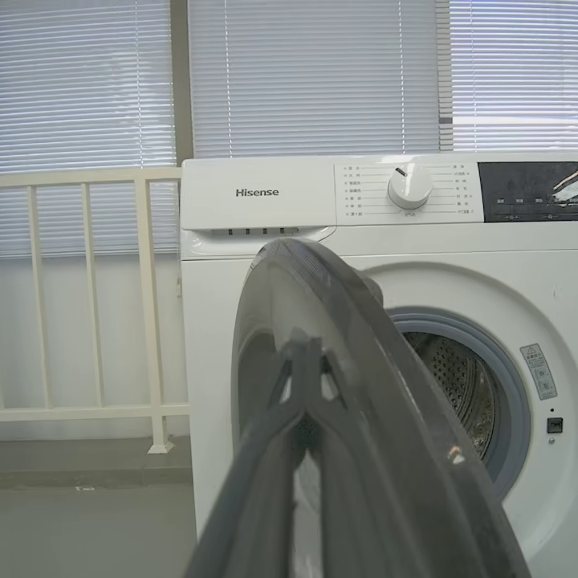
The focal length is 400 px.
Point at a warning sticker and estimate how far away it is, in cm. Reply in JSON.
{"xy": [533, 356], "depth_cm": 52.8}
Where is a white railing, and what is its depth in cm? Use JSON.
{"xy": [155, 410], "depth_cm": 127.6}
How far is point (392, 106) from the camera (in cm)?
130.3
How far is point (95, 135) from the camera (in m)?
1.295
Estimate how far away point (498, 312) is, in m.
0.520
